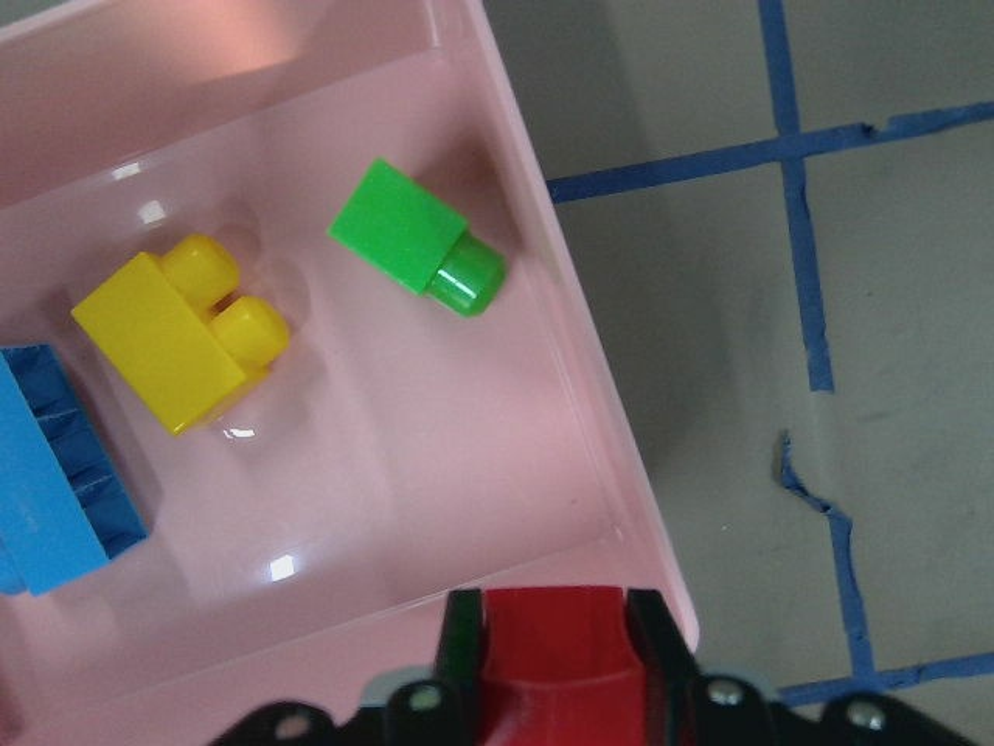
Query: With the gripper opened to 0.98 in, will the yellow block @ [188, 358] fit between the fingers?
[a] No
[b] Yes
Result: a
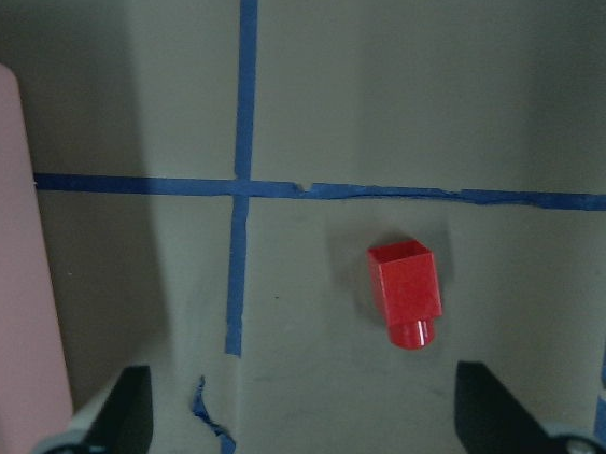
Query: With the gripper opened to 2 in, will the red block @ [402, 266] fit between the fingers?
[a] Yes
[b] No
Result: a
